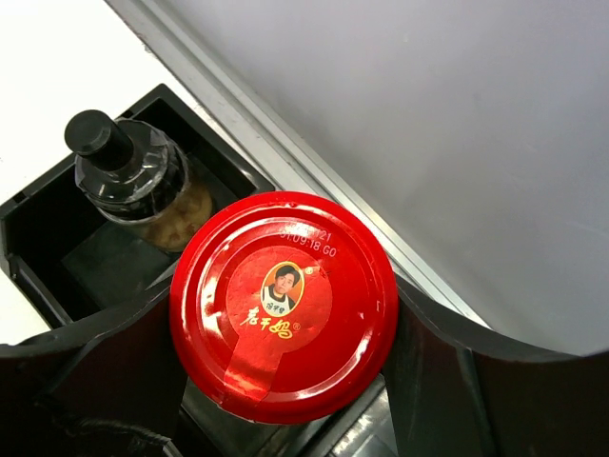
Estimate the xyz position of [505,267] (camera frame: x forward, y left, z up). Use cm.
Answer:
(26.4, -14.3, -2.3)

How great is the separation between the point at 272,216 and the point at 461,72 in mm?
137

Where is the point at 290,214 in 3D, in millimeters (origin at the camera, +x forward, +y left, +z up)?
(111, 4, 6)

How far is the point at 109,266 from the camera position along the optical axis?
1.012 ft

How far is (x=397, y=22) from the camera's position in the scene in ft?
0.642

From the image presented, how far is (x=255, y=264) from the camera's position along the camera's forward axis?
10.7 cm

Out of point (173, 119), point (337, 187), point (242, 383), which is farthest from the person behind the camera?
point (337, 187)

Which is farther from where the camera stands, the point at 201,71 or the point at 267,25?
the point at 201,71

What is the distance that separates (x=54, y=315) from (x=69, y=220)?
0.238ft

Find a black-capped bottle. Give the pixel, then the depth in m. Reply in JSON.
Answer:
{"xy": [127, 176], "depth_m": 0.206}

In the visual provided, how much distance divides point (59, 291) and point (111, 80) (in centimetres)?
21.5

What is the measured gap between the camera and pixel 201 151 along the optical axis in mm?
298

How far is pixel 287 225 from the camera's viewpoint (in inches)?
4.35

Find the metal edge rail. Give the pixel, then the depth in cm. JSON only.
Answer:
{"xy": [314, 182], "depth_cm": 35.5}

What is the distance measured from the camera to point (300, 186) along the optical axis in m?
0.349

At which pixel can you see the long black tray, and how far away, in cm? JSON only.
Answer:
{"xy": [29, 228], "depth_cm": 26.0}

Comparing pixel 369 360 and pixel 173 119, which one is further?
pixel 173 119

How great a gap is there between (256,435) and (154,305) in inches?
8.29

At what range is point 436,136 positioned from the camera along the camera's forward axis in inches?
9.06

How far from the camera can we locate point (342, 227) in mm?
110
